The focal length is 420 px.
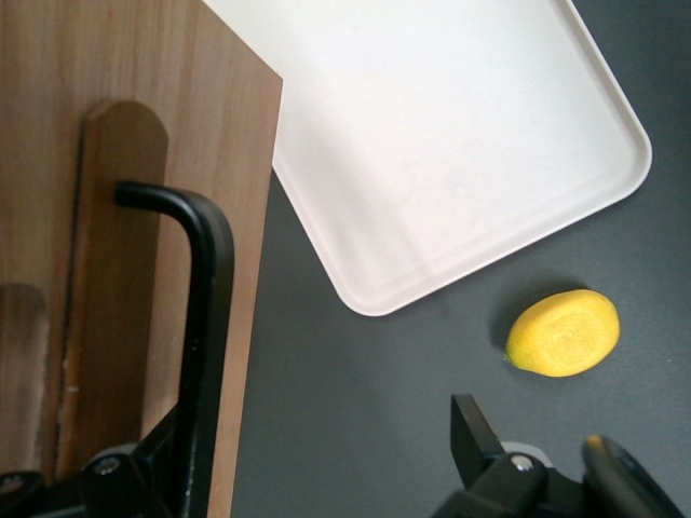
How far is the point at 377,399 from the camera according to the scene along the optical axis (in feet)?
1.248

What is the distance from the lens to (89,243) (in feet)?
0.366

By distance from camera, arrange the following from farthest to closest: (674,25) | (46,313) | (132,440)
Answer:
(674,25)
(132,440)
(46,313)

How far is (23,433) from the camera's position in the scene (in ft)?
0.343

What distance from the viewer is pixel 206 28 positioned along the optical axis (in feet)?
0.493

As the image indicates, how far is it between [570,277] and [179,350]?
0.991 feet

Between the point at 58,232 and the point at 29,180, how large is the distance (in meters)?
0.015

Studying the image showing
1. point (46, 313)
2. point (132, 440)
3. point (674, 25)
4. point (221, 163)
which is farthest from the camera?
point (674, 25)

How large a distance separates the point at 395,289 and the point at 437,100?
0.538ft

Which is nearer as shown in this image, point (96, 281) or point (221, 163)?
point (96, 281)

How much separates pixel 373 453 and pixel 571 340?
8.03 inches

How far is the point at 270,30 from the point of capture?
0.374 m

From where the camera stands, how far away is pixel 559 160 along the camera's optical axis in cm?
32.9

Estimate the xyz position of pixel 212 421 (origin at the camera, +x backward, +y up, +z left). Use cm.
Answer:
(-11.0, -4.3, 3.7)

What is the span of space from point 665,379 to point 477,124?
0.252 metres

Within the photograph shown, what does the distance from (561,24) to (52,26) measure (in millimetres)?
348

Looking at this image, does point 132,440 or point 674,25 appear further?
point 674,25

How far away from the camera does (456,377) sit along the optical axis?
0.363 m

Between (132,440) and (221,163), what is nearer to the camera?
(132,440)

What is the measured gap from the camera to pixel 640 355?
32.9 centimetres

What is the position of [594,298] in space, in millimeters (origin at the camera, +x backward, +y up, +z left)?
(-305, -29, -180)

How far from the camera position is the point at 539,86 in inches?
12.91

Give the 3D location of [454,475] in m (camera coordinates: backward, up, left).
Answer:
(-0.370, -0.194, -0.092)
